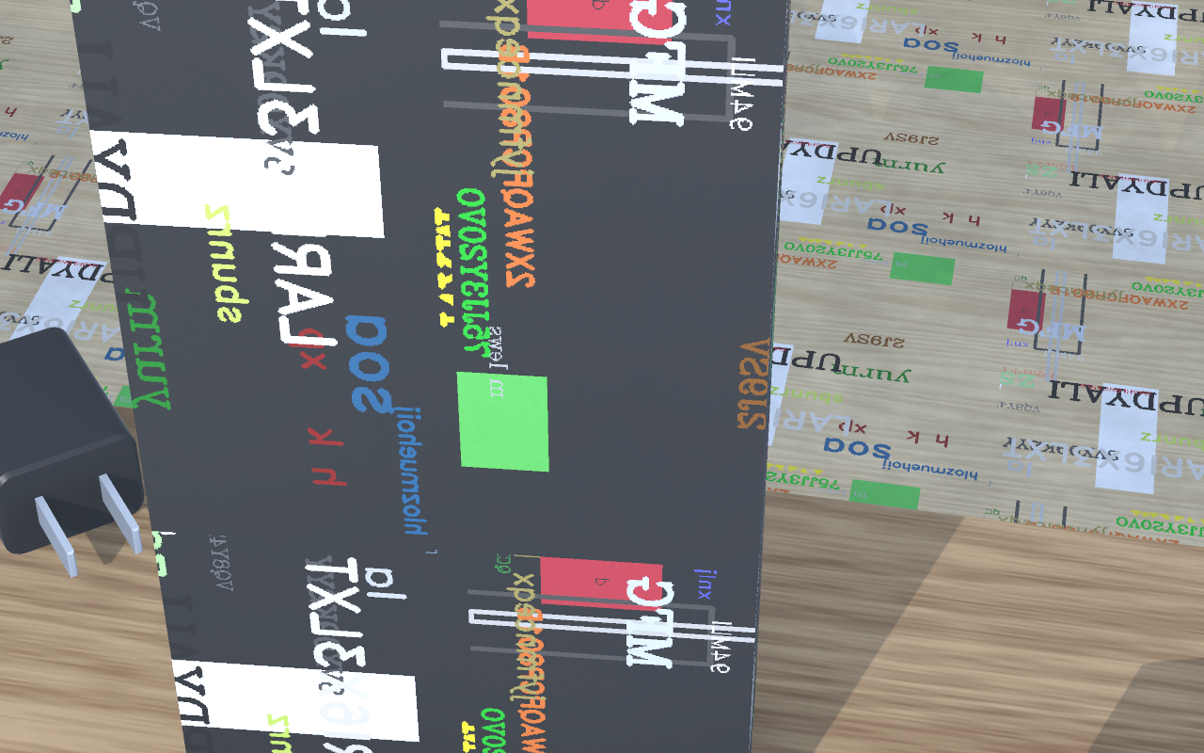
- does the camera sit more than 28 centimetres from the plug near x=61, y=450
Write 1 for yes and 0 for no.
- 1
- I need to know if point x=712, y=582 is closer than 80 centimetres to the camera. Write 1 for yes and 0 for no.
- 1
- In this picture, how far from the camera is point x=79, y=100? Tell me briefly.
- 204.2 centimetres, roughly.
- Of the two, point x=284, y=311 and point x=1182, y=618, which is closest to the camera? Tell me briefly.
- It looks like point x=284, y=311 is nearer.
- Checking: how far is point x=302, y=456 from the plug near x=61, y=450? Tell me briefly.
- Roughly 11.3 centimetres in a straight line.
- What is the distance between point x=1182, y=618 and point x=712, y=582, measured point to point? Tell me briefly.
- ~12.5 centimetres
